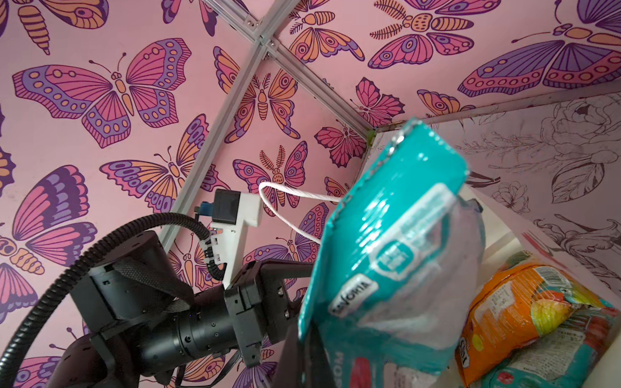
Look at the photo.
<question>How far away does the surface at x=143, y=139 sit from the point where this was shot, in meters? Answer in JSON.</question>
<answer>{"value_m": 0.510}</answer>
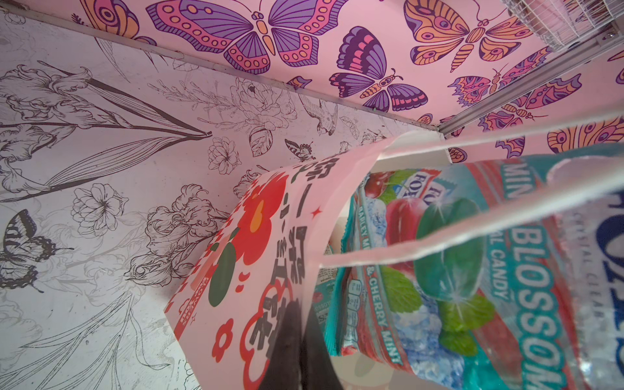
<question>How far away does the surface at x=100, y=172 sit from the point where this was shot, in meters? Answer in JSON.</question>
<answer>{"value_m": 0.292}</answer>
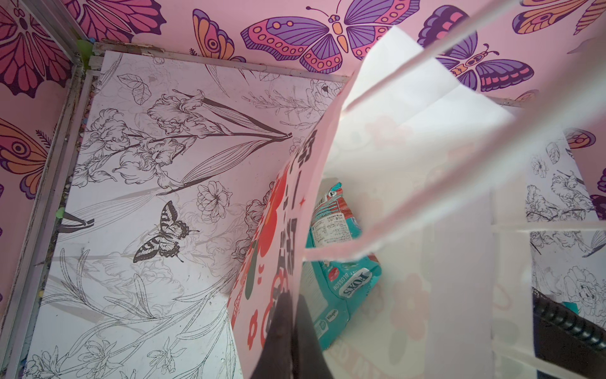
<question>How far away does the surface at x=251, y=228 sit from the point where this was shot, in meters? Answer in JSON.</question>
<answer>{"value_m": 0.348}</answer>
